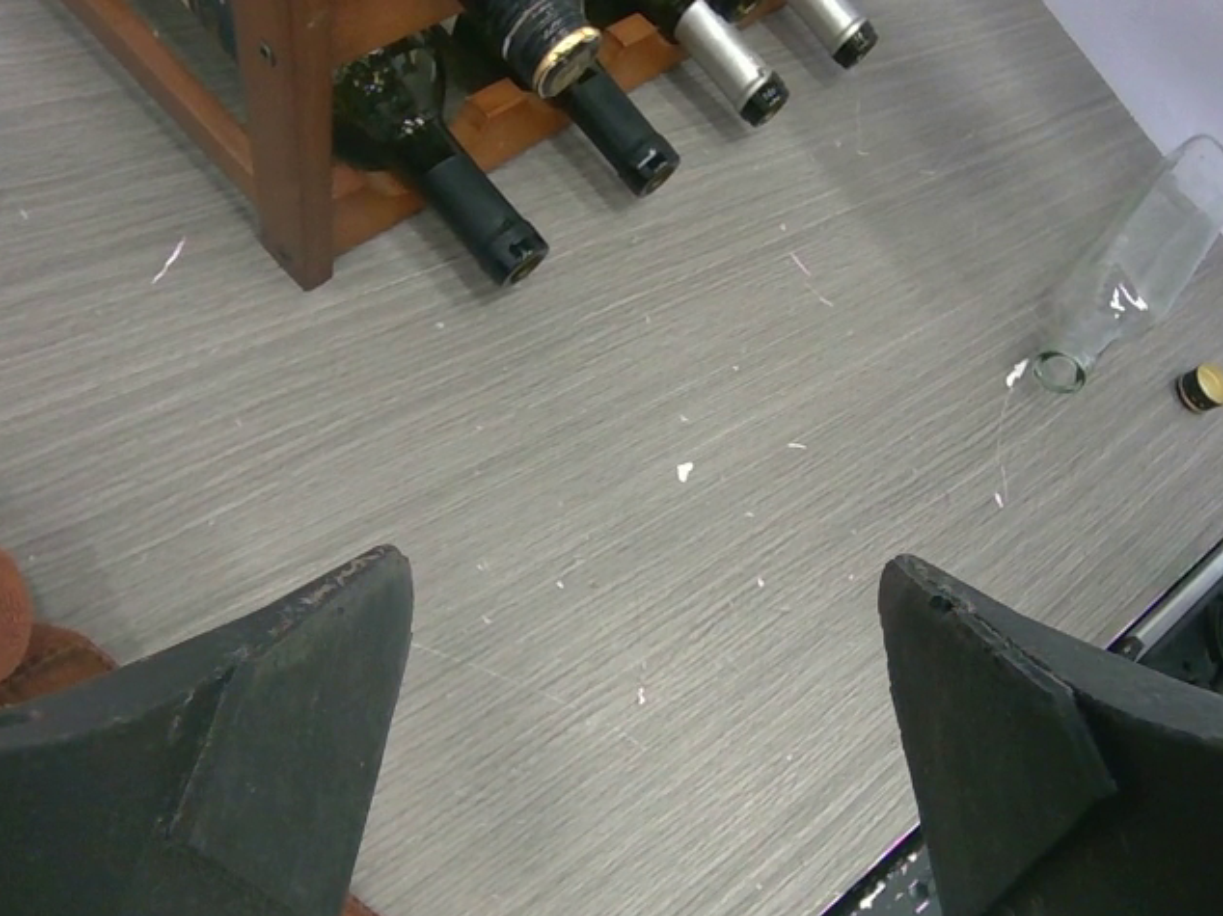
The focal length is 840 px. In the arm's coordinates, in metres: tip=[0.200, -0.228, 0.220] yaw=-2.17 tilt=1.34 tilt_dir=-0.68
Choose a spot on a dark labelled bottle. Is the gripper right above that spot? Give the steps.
Dark labelled bottle: at (558, 53)
Where the gripper would land: (473, 730)
Offset right in the image ≈ -0.015 m, after correcting for the viewing angle (in raw pixels, the point is right of the landing spot)
Offset up in the image ≈ 0.190 m
Image right, in the arm's axes = (cos(yaw), sin(yaw)) = (cos(-2.17), sin(-2.17)) = (-0.564, -0.826)
Image up, in the arm's axes = (-sin(yaw), cos(yaw)) = (0.826, -0.564)
Move = offset right × image right + offset up × image up = -0.015 × (-0.564, -0.826) + 0.190 × (0.826, -0.564) = (0.165, -0.095) m
New position = tip + move = (0.200, -0.228) + (0.165, -0.095) = (0.365, -0.323) m
Distance to move = √(0.165² + (-0.095)²) = 0.190 m
Lined up (within 0.02 m)? 0.190 ≥ 0.02, so no
